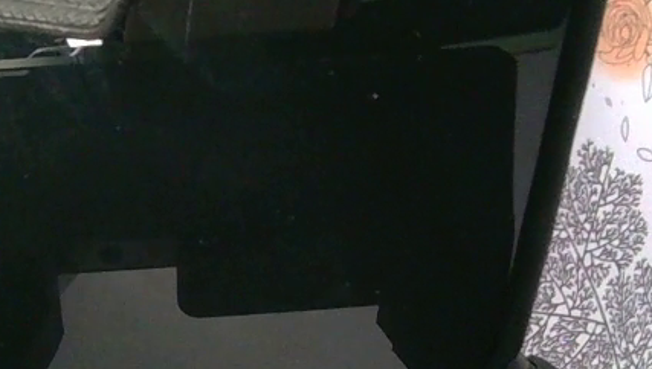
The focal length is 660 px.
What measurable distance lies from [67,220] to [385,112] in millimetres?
41

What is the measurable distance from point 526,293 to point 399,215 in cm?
2.1

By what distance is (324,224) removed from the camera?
0.083 metres

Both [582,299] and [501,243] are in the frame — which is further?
[582,299]

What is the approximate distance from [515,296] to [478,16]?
3.7cm

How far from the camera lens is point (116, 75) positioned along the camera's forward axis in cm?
7.3

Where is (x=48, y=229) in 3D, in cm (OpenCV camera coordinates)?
(-3.4, 0.6, 7.6)

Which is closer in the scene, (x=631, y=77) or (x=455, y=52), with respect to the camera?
(x=455, y=52)

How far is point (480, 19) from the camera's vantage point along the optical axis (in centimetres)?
8.3

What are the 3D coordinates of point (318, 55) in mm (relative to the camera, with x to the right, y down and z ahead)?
(-1, -16, 80)

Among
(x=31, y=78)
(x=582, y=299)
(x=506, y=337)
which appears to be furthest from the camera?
(x=582, y=299)

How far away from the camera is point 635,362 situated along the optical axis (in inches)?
9.47

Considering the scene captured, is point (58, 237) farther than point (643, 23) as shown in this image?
No

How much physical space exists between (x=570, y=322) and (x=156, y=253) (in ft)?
0.603

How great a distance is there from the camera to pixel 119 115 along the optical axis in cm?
7.4

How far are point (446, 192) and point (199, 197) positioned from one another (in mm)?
31

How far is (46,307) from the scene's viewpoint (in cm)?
7.9

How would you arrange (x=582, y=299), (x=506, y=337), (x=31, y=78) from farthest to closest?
(x=582, y=299) > (x=506, y=337) > (x=31, y=78)

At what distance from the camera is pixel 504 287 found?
0.296 feet

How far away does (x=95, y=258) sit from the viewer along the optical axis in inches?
3.08

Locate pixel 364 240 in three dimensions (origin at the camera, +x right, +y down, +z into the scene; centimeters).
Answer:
(0.4, 0.7, 8.5)

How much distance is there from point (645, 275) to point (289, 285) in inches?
7.56

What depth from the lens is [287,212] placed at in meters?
0.082
